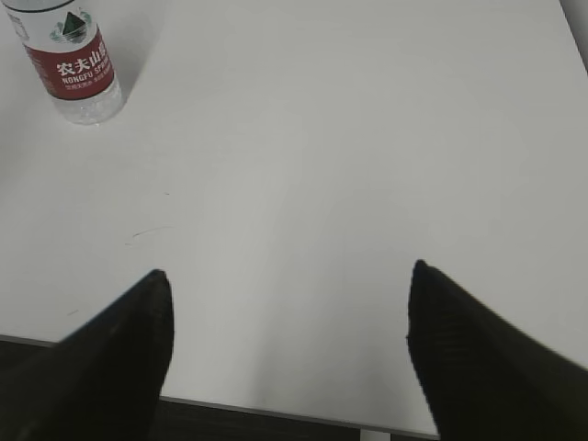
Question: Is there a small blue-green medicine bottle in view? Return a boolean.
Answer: false

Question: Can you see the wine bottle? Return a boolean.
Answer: false

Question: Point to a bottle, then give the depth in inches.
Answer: x=76, y=64, 15.2in

